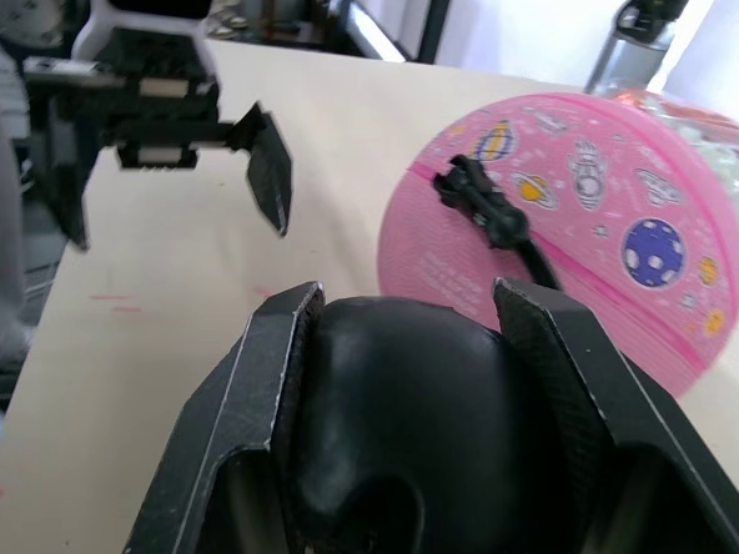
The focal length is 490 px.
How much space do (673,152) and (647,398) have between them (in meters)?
0.18

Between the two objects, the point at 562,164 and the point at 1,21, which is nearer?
the point at 562,164

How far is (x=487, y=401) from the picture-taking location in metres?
0.07

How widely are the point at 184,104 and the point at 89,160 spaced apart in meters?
0.05

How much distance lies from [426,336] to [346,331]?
0.01 meters

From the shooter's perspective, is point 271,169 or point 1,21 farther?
point 1,21

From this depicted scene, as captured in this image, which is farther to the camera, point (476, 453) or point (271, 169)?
point (271, 169)

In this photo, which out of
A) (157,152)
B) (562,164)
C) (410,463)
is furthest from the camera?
(157,152)

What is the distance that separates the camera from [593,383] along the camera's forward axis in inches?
2.49

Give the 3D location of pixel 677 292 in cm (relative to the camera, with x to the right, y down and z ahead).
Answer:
(11.8, 0.6, 18.6)

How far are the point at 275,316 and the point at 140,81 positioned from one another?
0.596 feet

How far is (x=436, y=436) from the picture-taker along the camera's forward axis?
66 millimetres

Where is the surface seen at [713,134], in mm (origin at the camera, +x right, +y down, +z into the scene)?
(416, -173, 581)

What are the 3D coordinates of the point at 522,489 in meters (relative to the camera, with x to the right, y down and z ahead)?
(0.020, 0.028, 0.064)

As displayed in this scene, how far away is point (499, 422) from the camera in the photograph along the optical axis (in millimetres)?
68

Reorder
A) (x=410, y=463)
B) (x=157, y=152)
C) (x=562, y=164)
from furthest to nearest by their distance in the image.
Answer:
(x=157, y=152)
(x=562, y=164)
(x=410, y=463)

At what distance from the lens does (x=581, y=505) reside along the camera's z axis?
6.4 centimetres

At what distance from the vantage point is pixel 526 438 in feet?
0.22

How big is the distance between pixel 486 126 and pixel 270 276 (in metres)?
0.18

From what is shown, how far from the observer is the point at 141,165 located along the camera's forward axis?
0.799 ft

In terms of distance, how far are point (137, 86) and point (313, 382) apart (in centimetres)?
19.4

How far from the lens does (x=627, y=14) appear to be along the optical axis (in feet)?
2.18

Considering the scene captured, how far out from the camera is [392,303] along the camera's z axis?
0.284 ft
